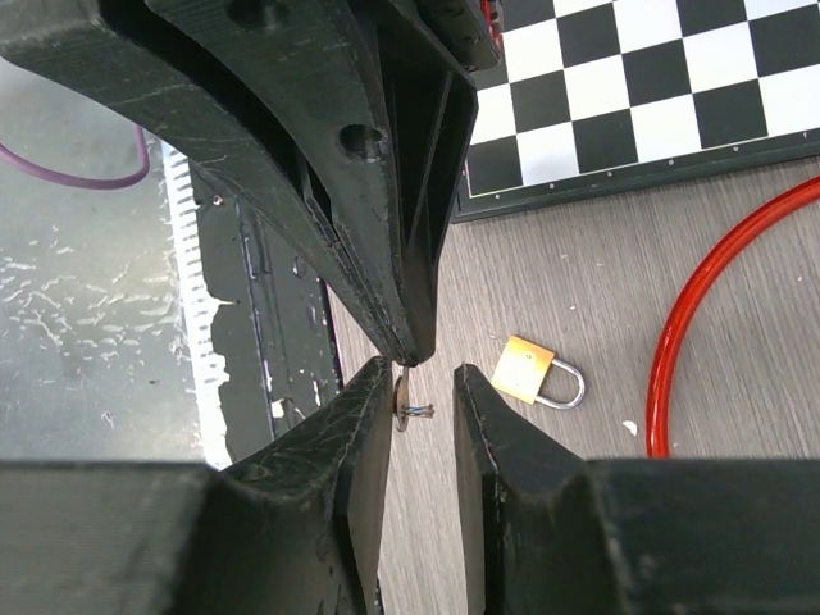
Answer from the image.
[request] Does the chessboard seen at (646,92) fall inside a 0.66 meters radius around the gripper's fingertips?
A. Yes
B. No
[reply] A
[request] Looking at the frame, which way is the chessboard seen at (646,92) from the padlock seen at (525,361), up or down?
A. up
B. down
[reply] A
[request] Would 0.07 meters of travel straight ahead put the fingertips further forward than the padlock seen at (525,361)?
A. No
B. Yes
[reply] A
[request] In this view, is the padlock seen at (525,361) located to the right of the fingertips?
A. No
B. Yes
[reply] B
